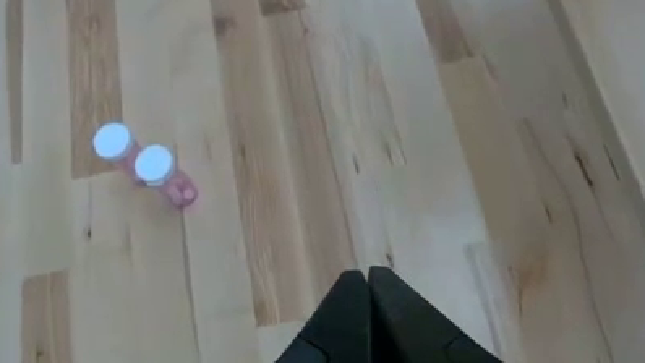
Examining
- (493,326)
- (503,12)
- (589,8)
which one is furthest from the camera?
(503,12)

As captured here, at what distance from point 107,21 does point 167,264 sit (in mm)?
240

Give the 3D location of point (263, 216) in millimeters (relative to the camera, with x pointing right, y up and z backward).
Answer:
(-45, -27, -397)

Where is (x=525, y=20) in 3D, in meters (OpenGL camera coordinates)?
(0.166, 0.131, -0.439)

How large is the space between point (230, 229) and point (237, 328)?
0.074 meters

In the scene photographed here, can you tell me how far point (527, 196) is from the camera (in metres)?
0.385

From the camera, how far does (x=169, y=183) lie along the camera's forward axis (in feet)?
1.245

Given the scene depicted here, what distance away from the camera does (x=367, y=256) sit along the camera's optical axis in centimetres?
37.9

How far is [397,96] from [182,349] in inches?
9.92

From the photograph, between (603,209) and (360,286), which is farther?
(603,209)

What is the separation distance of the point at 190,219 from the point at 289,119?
0.366ft

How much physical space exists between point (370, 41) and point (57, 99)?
0.275m

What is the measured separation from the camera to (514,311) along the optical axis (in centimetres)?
35.6

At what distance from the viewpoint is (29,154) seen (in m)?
0.436

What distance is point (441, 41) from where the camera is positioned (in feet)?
1.440

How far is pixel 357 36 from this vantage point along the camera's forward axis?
0.448m

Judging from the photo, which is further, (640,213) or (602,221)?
(602,221)

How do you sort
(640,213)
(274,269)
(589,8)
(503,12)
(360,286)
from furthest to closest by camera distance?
1. (503,12)
2. (274,269)
3. (589,8)
4. (640,213)
5. (360,286)

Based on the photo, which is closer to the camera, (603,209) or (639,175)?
(639,175)

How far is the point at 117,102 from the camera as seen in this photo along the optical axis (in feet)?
1.465

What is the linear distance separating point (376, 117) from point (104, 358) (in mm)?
272

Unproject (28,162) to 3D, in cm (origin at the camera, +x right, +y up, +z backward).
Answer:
(-24.7, 1.5, -43.3)

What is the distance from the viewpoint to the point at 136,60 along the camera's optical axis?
1.509 ft
